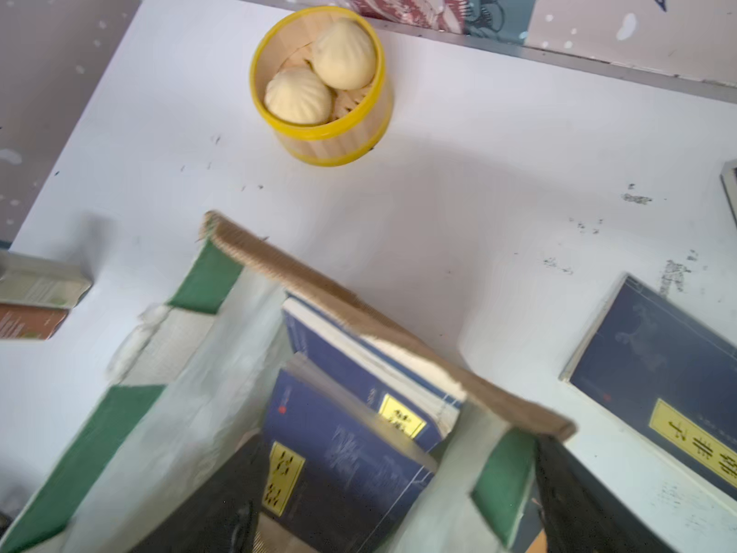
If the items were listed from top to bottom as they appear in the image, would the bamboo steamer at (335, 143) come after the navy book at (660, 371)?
no
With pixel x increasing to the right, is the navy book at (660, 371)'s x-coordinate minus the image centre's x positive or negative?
positive
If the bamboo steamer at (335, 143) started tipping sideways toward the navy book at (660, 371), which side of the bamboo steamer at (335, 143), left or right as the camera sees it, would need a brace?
right
